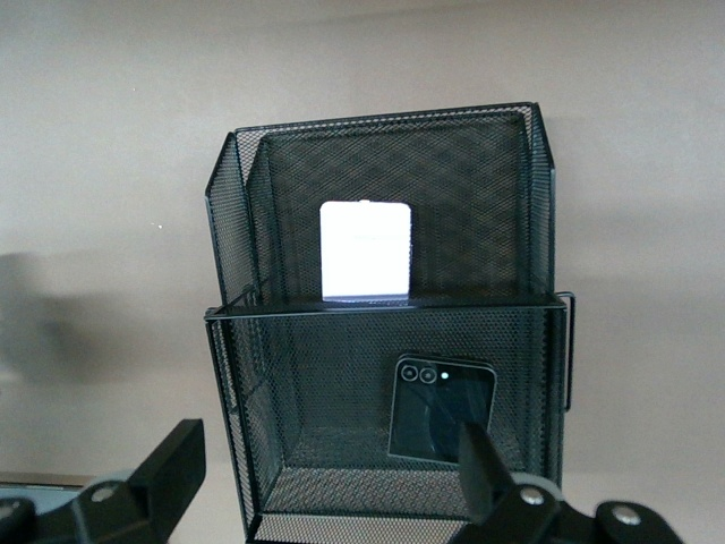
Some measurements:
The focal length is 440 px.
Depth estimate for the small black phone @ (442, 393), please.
Somewhere near 31.5 cm.
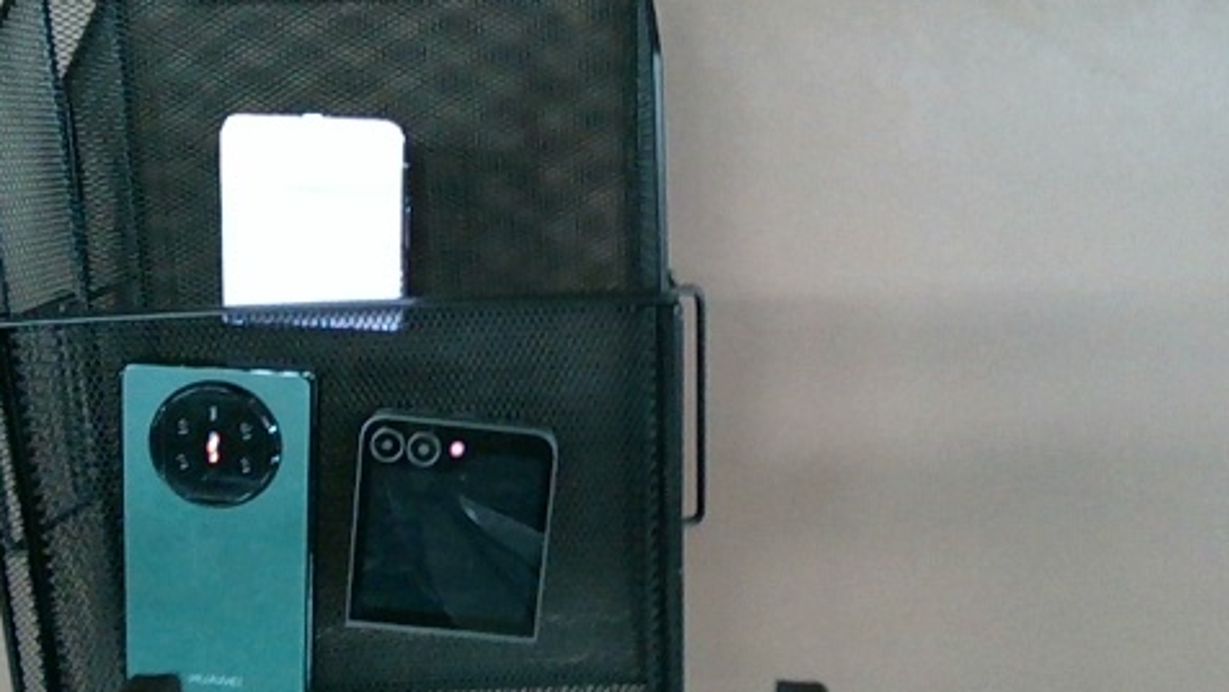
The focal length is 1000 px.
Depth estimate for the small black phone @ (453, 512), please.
Somewhere near 36.4 cm.
